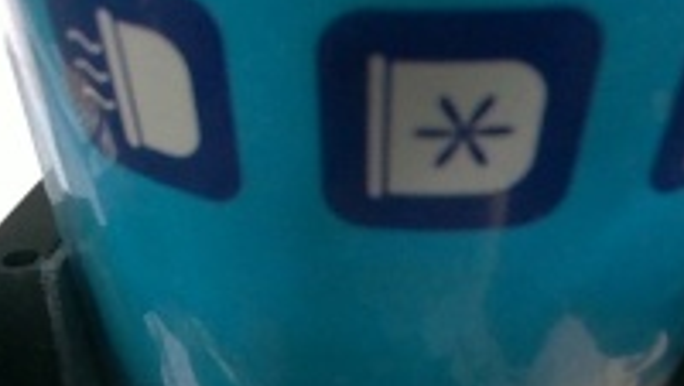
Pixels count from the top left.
| the surface at (377,353) → the blue pack at (453,107) length | 23mm. |
| the surface at (25,309) → the surface at (159,285) length | 22mm. |
| depth at the blue pack at (453,107) | 47mm. |
